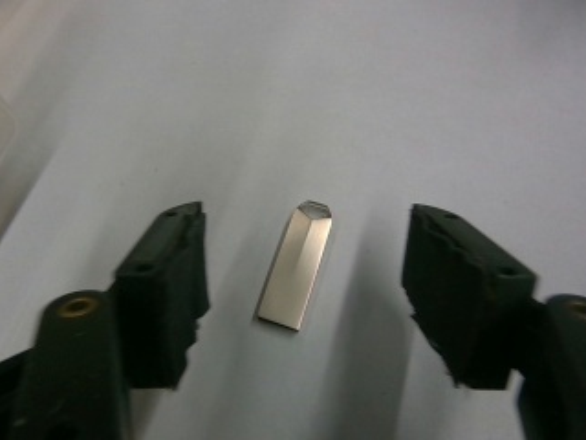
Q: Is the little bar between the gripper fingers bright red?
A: No, it's silvery metal.
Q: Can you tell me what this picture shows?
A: A small, shiny metal object that looks like a flash drive lies on a pale surface between two dark gripper fingers.
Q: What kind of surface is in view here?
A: A plain, pale, smooth surface.
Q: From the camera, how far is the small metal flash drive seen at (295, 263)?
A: Looks like 11.8 cm.
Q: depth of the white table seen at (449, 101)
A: Somewhere near 14.6 cm.
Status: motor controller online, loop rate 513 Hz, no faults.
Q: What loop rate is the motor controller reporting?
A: 513 Hz
